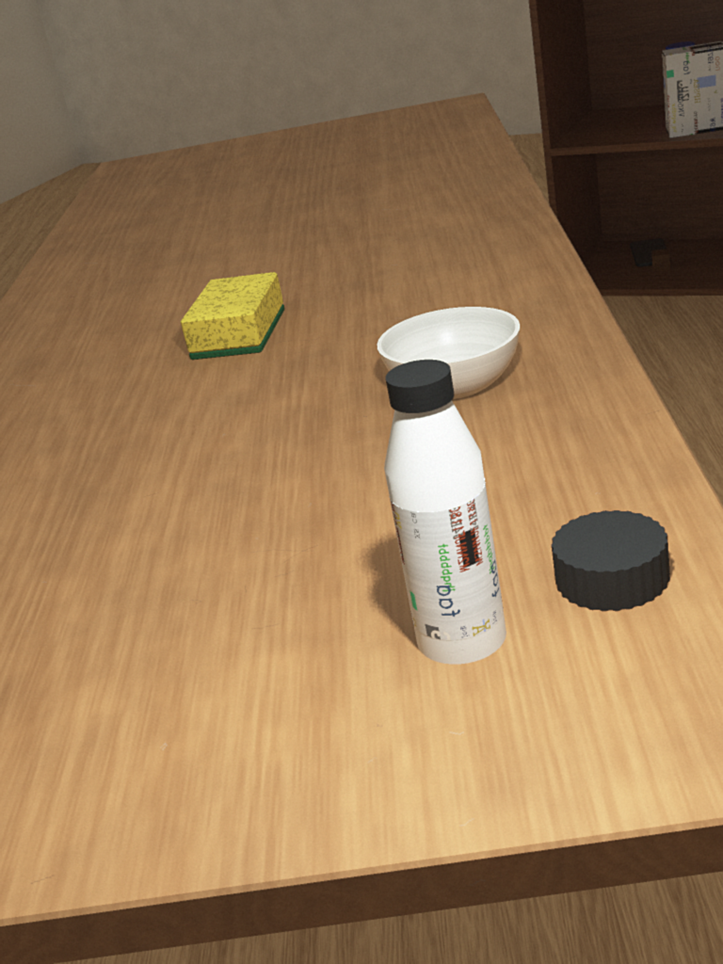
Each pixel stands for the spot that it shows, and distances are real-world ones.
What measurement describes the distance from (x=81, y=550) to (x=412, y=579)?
0.901 ft

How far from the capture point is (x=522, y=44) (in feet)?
12.854

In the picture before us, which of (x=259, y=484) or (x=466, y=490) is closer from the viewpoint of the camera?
(x=466, y=490)

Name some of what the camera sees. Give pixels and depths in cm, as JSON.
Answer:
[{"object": "bottle", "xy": [441, 518], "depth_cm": 55.3}, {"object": "bowl", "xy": [456, 343], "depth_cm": 91.0}]

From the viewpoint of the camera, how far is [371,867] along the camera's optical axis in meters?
0.487

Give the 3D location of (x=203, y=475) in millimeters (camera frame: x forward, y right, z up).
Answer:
(826, -109, 4)

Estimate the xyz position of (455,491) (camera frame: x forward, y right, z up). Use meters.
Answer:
(0.548, 0.043, -0.005)

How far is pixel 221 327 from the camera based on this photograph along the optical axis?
1003 millimetres

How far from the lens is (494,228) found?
1.198 meters

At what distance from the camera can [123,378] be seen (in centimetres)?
101.4

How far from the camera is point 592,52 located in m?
2.711

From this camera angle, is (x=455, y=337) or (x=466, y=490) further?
(x=455, y=337)

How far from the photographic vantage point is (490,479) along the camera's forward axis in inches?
29.57

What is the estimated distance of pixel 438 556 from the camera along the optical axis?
0.564m

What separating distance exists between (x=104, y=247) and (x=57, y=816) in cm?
96.2

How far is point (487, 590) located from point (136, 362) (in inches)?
21.72

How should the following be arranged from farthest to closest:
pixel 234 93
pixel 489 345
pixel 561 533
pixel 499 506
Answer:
pixel 234 93 → pixel 489 345 → pixel 499 506 → pixel 561 533

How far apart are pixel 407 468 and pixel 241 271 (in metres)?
0.718
